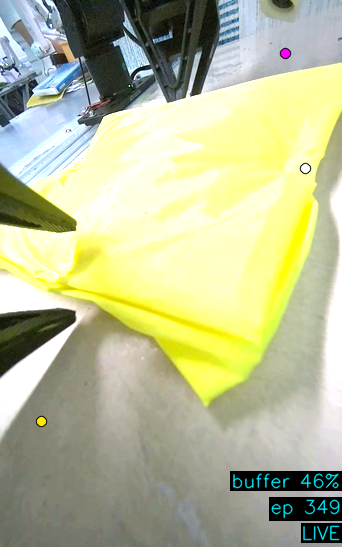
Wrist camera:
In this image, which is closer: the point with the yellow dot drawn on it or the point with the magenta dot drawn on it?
point with the yellow dot drawn on it

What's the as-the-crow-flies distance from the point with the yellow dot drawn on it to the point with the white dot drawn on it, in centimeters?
15.9

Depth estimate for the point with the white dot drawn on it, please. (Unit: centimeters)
9.1

